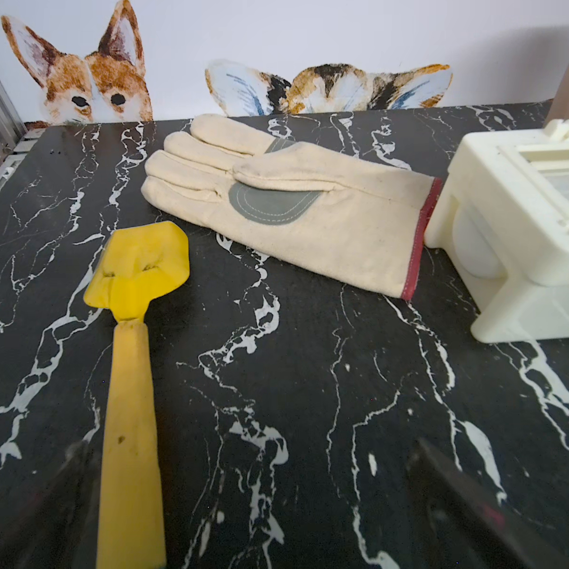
### In a horizontally flipped copy of this photo, which side would the beige glove located at <299, 211> be on compared with the yellow scraper located at <132, 394>, left or right?
left

### If the yellow scraper located at <132, 394> and the beige glove located at <299, 211> swapped places, would the yellow scraper located at <132, 394> end up farther from the camera than it is now?
yes

### If a portrait-mode effect kept the foreground crisp and blurred the background, which of the beige glove located at <299, 211> or the yellow scraper located at <132, 394> would end up sharper?
the yellow scraper

### Would a small pan to the right move the yellow scraper located at <132, 394> closer to the edge of the picture?
yes

